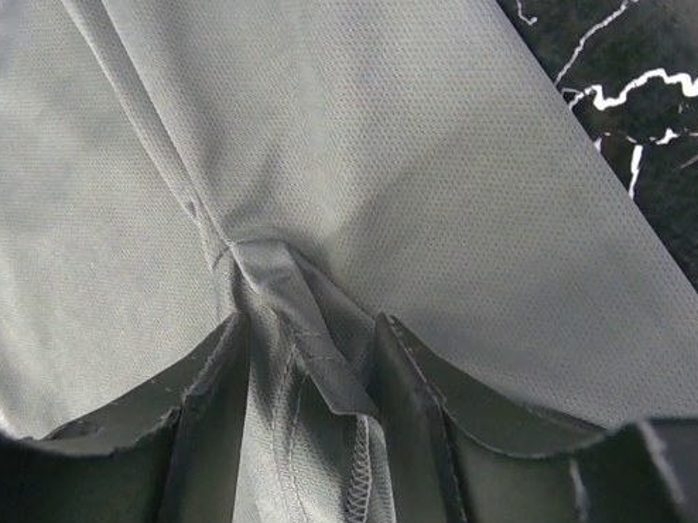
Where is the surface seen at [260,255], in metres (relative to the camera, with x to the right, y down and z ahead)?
(-0.026, -0.002, 0.164)

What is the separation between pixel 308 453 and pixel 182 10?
0.138 metres

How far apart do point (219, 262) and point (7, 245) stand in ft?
0.326

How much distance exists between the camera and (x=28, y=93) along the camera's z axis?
18.8cm

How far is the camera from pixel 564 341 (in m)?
0.150

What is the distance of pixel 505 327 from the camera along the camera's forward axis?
15.4 cm

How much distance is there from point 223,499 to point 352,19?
0.122 meters

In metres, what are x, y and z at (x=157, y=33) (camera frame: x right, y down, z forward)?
(-0.060, -0.071, 0.168)

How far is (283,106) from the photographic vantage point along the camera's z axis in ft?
0.523

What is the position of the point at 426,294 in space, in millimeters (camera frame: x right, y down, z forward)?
(21, 9, 157)

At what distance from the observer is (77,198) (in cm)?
19.1

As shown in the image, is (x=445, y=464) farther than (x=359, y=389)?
No

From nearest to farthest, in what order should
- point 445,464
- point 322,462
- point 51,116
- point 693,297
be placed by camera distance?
point 445,464 → point 693,297 → point 322,462 → point 51,116

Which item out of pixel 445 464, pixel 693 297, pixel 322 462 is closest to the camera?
pixel 445 464

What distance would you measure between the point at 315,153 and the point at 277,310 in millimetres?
47

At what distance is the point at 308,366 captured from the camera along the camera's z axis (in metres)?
0.157

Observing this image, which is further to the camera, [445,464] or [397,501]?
[397,501]

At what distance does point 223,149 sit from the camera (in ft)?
0.543

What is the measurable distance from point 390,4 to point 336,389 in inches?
4.09

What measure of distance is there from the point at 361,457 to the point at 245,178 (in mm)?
89

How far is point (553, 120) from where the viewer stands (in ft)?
0.457

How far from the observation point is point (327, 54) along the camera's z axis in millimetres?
152

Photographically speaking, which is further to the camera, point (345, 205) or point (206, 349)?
point (345, 205)
